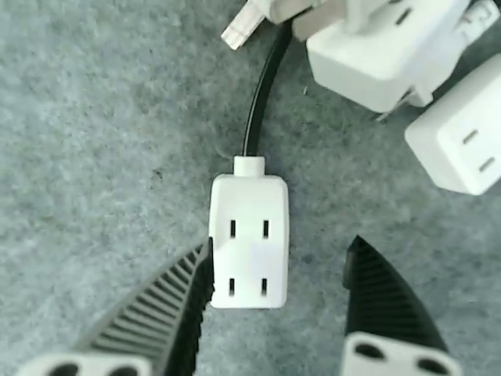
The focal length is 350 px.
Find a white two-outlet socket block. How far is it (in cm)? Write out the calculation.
Pixel: (249, 200)
Edge pixels: (249, 157), (249, 308)
Size in the image = 308 - 157 = 151 px
Physical size ~ 5.2 cm
Distance from the camera = focal length * physical size / size in the image = 350 * 5.2 / 151 = 12.1 cm
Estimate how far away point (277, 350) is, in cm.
14.2
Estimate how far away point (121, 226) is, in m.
0.123
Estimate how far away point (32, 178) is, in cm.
11.7
